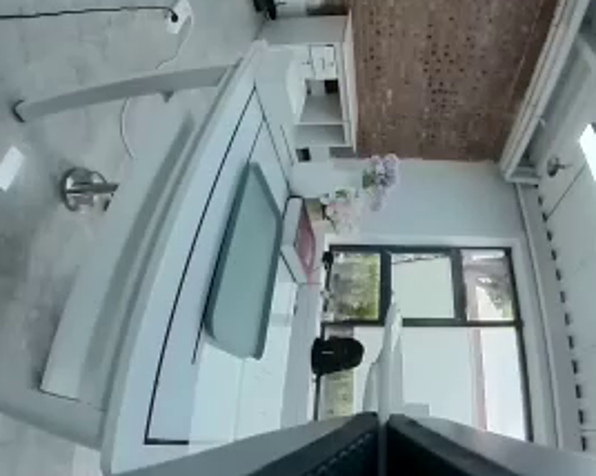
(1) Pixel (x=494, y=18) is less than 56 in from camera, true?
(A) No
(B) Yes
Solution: A
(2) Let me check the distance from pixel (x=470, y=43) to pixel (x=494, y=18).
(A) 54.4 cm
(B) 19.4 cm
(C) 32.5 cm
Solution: C
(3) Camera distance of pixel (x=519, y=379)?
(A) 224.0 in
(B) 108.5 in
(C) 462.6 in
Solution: B
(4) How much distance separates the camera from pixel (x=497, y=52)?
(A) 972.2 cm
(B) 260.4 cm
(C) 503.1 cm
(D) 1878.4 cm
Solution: B
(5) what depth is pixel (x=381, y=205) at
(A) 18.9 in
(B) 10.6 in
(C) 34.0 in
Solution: C
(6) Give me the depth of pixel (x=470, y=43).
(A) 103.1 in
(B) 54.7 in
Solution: A
